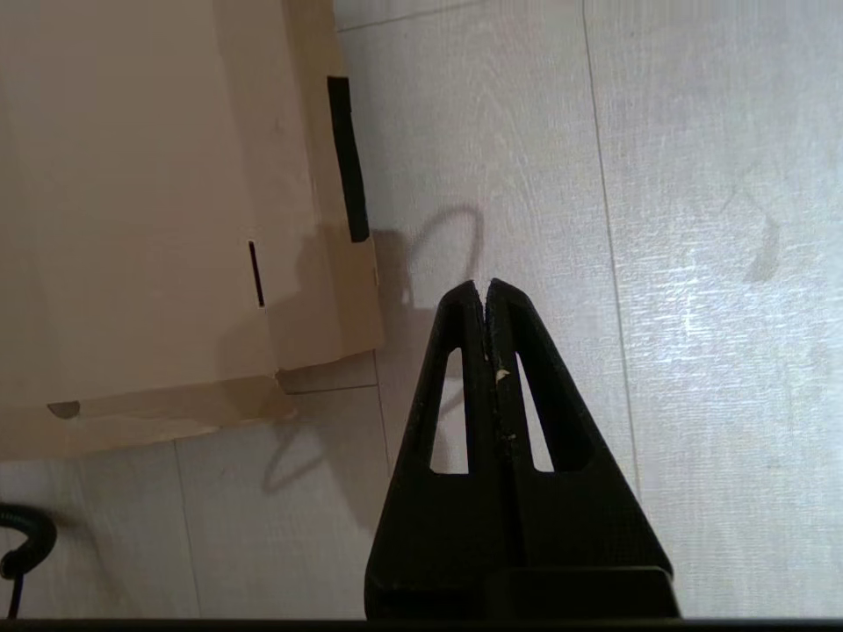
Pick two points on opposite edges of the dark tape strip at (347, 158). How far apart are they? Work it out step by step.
Actual size ≈ 11.2 cm
Edges: (336, 76), (360, 242)
Size in pixels = √((360 − 336)² + (242 − 76)²) = 168 px
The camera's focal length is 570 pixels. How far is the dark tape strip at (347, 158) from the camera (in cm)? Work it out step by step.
Depth = focal length × actual size ÷ size in pixels = 570 × 11.2 ÷ 168 = 38.0 cm
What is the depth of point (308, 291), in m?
0.366
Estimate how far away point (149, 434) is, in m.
0.385
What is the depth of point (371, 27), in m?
0.465
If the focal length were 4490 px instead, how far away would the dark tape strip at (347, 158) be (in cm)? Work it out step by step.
Depth = focal length × actual size ÷ size in pixels = 4490 × 11.2 ÷ 168 = 299.3 cm
